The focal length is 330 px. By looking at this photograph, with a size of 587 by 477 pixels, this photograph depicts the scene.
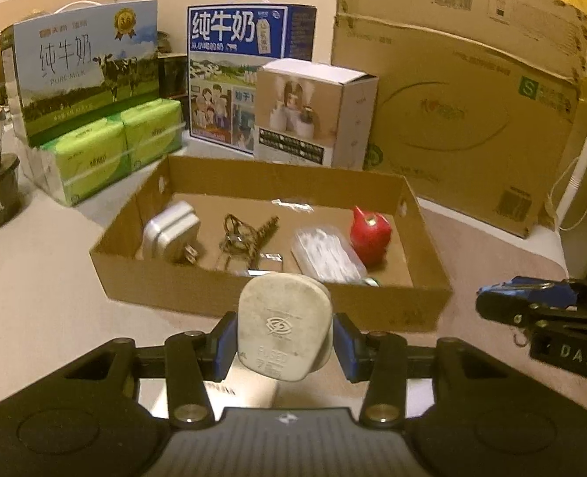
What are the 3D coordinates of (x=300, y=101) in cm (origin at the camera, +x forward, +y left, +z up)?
(39.3, -0.9, 17.6)

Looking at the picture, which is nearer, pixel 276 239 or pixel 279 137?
pixel 276 239

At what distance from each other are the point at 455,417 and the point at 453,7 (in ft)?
1.628

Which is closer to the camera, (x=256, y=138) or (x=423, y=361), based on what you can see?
(x=423, y=361)

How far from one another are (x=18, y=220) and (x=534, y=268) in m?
0.794

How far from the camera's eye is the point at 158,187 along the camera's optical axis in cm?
40.2

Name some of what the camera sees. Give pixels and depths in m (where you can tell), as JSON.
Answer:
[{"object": "scuffed off-white fused plug", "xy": [284, 326], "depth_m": 0.136}, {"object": "red figurine", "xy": [369, 230], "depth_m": 0.330}, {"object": "clear packet", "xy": [327, 254]}, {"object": "shallow cardboard tray", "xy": [208, 280], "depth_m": 0.261}, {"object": "pale table", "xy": [20, 295], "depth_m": 0.272}, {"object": "white charger", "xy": [171, 236], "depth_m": 0.301}]

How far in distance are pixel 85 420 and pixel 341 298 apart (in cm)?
23.5

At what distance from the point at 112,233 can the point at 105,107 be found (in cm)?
30.0

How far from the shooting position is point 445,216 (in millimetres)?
481

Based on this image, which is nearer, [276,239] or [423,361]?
[423,361]

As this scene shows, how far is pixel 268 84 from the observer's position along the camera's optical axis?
1.330 ft

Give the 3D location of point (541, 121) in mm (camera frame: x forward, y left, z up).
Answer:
(348, -358, 168)

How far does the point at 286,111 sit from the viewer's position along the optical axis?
1.353ft

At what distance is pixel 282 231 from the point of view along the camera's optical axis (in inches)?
16.05

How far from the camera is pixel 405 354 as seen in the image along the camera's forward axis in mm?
88

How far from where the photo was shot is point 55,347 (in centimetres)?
23.7

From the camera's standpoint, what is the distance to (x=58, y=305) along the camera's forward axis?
27.5cm
